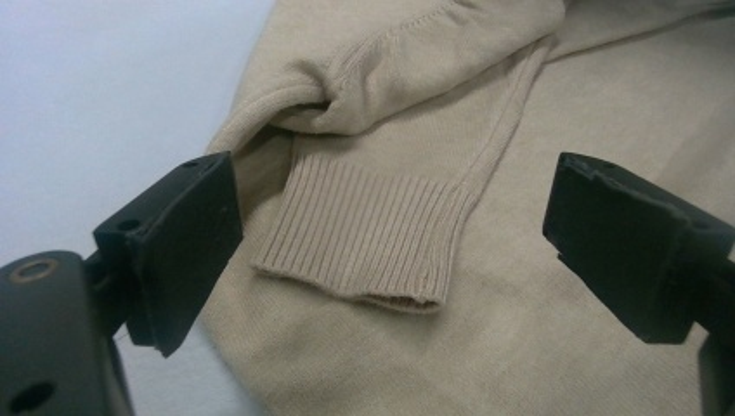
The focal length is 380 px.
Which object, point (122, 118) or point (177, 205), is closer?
point (177, 205)

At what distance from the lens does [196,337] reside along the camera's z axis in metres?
0.142

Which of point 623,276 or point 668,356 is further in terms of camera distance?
point 668,356

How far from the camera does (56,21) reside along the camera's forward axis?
0.830 feet

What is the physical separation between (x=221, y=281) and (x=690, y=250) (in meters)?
0.148

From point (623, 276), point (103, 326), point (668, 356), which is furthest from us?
point (668, 356)

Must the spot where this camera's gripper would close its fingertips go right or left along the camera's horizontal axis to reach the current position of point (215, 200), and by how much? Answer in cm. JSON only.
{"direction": "left", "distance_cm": 3.9}

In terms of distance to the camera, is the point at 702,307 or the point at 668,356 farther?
the point at 668,356

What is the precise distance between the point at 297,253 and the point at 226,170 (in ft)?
0.230

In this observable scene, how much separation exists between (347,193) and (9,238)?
0.481 feet

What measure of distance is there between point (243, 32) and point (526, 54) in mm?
186

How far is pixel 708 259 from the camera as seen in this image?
2.52 inches

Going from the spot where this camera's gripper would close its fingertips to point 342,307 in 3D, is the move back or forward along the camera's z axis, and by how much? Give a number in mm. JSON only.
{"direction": "forward", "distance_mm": 41}

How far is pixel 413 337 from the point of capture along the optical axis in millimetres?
143

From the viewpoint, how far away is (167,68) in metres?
0.230

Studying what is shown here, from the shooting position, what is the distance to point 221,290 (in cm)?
15.1

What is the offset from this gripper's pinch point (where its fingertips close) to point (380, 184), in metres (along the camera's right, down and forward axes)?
(0.001, -0.007, 0.071)

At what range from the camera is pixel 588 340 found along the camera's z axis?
0.144 meters

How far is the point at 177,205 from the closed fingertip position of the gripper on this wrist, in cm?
5.4

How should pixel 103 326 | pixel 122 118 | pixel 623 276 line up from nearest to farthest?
pixel 103 326 < pixel 623 276 < pixel 122 118

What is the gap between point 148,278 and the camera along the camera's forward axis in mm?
67

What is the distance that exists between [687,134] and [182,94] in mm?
288

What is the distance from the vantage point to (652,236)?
0.228 feet

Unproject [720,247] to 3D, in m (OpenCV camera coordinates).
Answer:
(0.059, 0.006, 0.063)

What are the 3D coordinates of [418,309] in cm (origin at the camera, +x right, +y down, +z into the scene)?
(2.0, 3.9, 14.6)

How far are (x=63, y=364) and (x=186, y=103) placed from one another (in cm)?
19.7

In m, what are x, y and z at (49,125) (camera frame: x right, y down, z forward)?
(-0.170, -0.044, 0.199)
